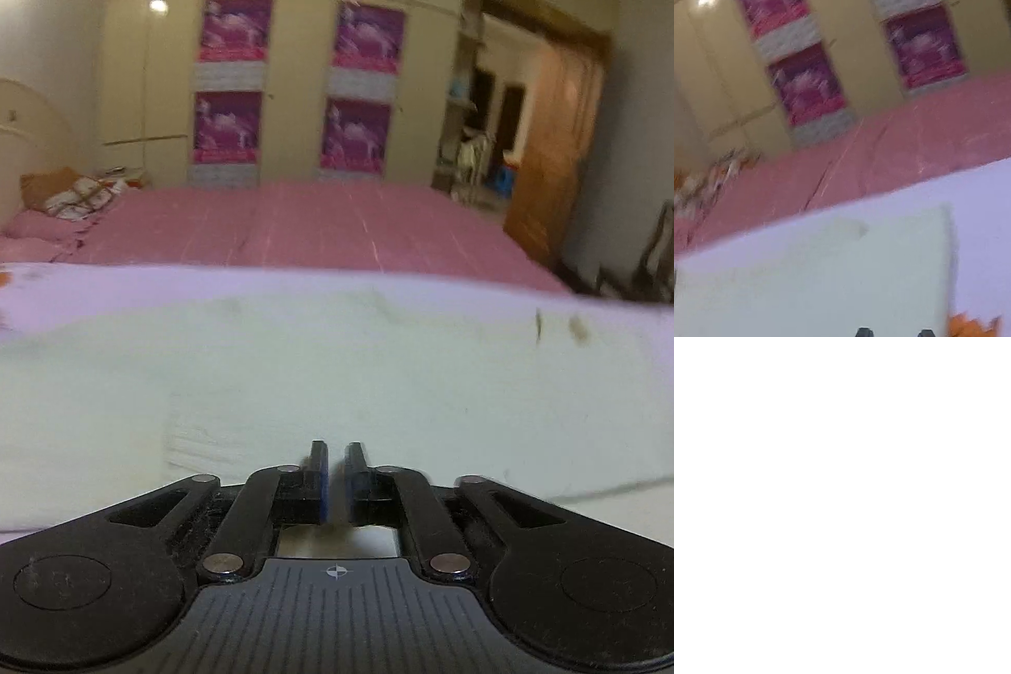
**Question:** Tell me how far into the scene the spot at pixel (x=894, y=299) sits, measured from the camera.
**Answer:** Close to 0.21 metres.

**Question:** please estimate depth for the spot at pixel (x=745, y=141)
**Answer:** Maybe 2.61 metres.

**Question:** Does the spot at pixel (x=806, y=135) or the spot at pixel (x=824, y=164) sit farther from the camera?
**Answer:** That's the spot at pixel (x=806, y=135).

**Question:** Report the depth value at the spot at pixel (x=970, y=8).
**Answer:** I'd say 2.19 metres.

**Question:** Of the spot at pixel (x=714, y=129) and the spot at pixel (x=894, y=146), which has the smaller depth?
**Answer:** The spot at pixel (x=894, y=146) is closest.

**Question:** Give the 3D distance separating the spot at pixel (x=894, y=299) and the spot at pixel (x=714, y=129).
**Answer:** About 2.57 metres.

